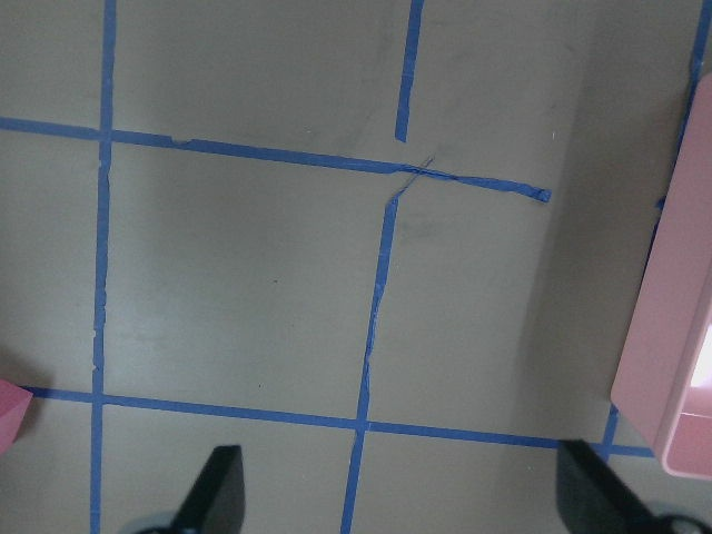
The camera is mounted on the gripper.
The side offset from the fingertips to the pink cube at column 13, row 397 works out to 12 in to the left.
The fingertips would draw even with the pink cube at column 13, row 397 after a forward move of 11 in.
